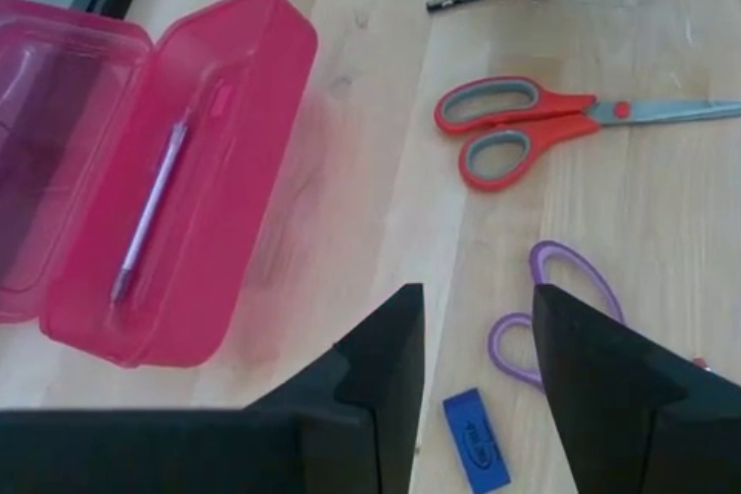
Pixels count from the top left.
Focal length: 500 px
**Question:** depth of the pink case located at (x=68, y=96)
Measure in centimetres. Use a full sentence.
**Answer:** The pink case located at (x=68, y=96) lies at roughly 36.0cm from the camera.

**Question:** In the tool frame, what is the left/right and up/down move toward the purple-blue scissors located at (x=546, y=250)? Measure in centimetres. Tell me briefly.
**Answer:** Go 5.2cm to the right and 5.7cm down.

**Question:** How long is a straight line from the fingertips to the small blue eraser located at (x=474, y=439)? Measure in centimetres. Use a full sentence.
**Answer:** The Euclidean distance from the gripper fingertips to the small blue eraser located at (x=474, y=439) is 17.7cm.

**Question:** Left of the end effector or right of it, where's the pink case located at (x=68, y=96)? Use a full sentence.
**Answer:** For alignment with the pink case located at (x=68, y=96), the direction of travel is left.

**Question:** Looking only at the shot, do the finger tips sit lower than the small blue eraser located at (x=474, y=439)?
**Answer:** No.

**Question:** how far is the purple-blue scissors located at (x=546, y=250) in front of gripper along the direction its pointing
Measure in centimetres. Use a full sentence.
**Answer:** Depth-wise, along the approach, the purple-blue scissors located at (x=546, y=250) lie in front of the fingers by 16.5cm.

